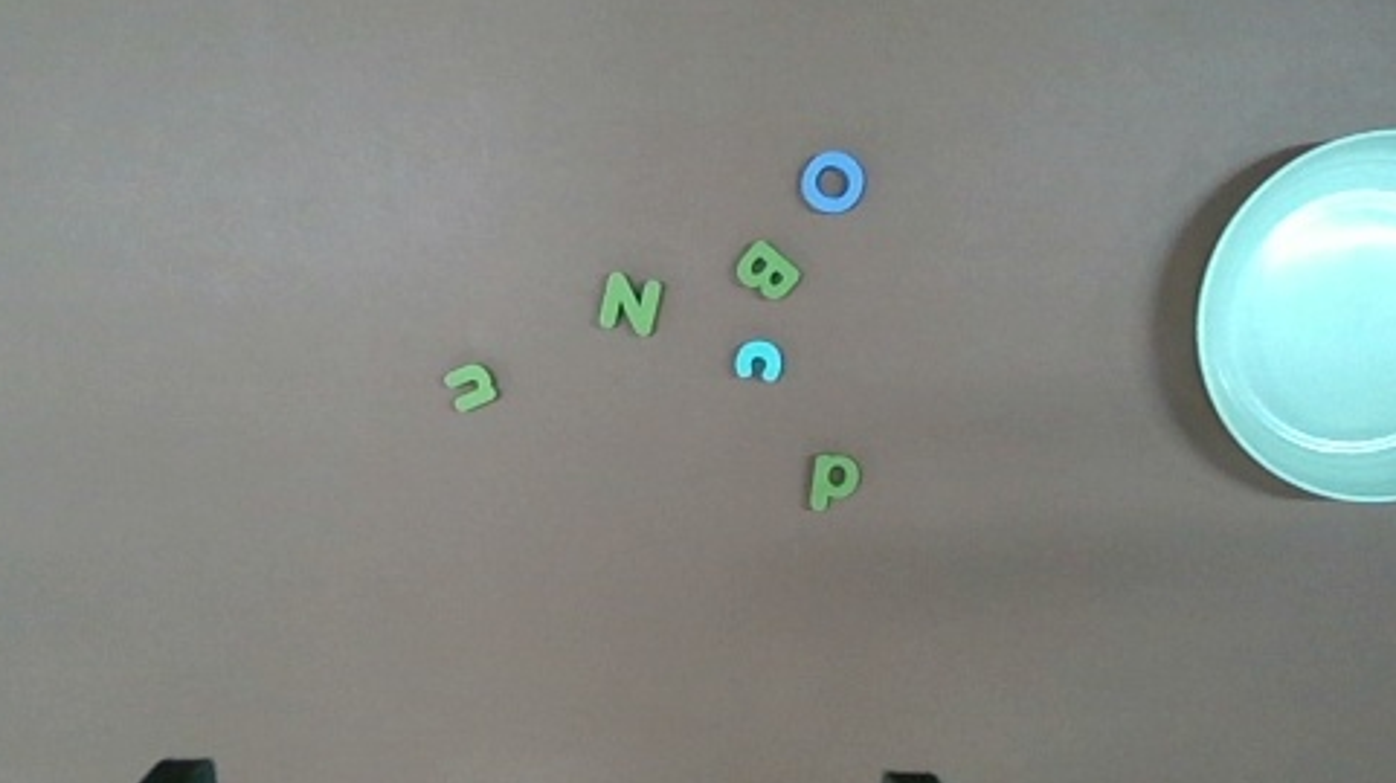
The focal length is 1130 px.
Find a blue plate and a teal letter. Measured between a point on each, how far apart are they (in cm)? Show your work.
Blue plate: at (1371, 300), depth ~ 61.3 cm
Teal letter: at (834, 474), depth ~ 63.9 cm
Difference in the image plane ~ 30.7 cm
Depth difference = 63.9 - 61.3 = 2.6 cm
Total distance = sqrt(difference in the image plane**2 + depth difference**2) = sqrt(30.7**2 + 2.6**2) = 30.8 cm
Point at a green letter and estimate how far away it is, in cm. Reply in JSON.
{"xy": [628, 303], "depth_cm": 63.1}
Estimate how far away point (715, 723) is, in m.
0.658
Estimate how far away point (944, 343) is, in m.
0.629
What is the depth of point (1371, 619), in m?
0.639
